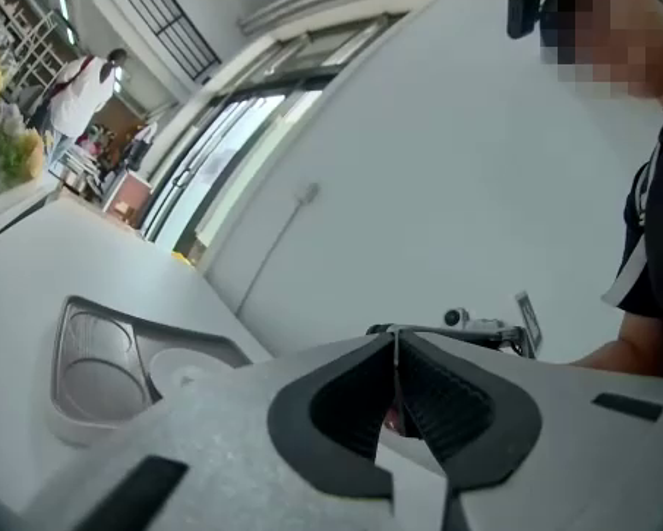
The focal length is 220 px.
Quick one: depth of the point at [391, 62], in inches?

around 39.2 in

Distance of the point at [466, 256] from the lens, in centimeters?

around 52.9 cm

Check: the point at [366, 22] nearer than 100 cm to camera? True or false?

false

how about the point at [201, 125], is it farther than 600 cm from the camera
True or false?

false

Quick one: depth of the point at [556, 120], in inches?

around 17.7 in

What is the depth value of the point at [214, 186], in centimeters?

around 176.3 cm

